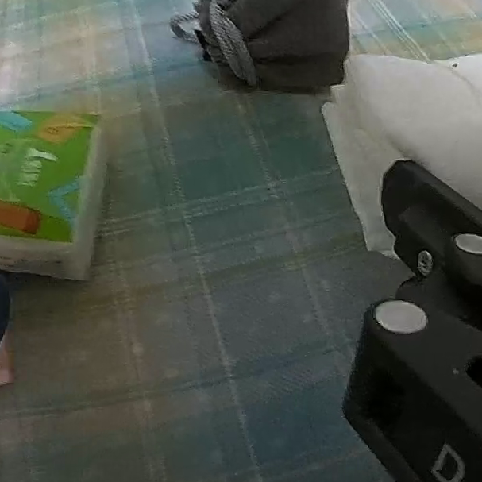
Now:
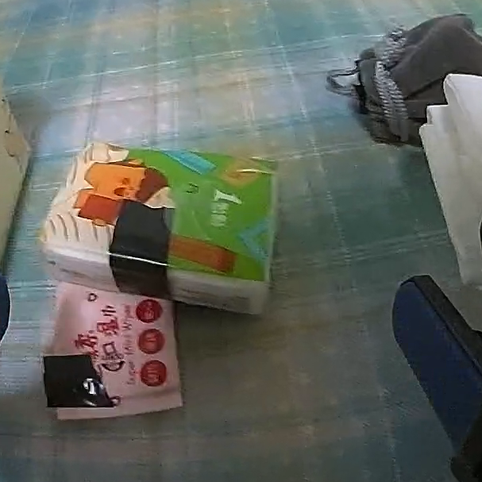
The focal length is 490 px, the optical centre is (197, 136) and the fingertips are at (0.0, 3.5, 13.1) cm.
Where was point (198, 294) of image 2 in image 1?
[12, 261]
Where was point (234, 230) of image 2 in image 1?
[44, 189]
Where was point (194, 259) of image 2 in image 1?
[1, 222]
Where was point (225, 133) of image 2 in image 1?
[65, 91]
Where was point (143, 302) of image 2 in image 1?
out of view
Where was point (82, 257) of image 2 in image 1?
out of view
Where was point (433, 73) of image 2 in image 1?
[272, 9]
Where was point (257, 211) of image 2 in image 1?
[73, 168]
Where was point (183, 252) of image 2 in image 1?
out of view
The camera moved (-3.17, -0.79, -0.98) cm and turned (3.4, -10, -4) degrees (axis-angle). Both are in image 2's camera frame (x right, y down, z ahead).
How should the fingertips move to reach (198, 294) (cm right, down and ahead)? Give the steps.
In image 1: (12, 261)
Lens distortion: too large to triangulate
Depth by eye ≈ 14.1 cm
Right of the camera ≈ 0.0 cm
Down from the camera ≈ 4.7 cm
Offset = (right, down, depth) - fingertips = (0.0, 4.7, 14.1) - (0.0, 3.5, 13.1) = (0.0, 1.2, 1.0) cm
Would the fingertips close on that exact spot? maybe
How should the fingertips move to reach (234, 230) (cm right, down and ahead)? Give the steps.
In image 1: (44, 189)
Lens distortion: small
With the camera's turn undone = (44, 189) rotated by (-3.4, 10, 4) degrees = (129, 208)
Shift in x = 129 - 234 = -105 px
Pixels from centre = 129 - 197 = -68 px
Depth = (focal length · move right - pixels from centre · move ahead) / shift = (490 · (-3.17) - (-68) · (-0.98)) / (-105) = (-1553.3 - 66.64) / (-105) = -1619.94 / (-105) = 15.4 cm
Right of the camera = (x - centre x) · depth / focal length = (234 - 197) · 15.4 / 490 = 1.2 cm
Down from the camera = (y - centre y) · depth / focal length = (230 - 136) · 15.4 / 490 = 3.0 cm
Offset = (right, down, depth) - fingertips = (1.2, 3.0, 15.4) - (0.0, 3.5, 13.1) = (1.2, -0.5, 2.3) cm
Would the fingertips close on that exact spot? no
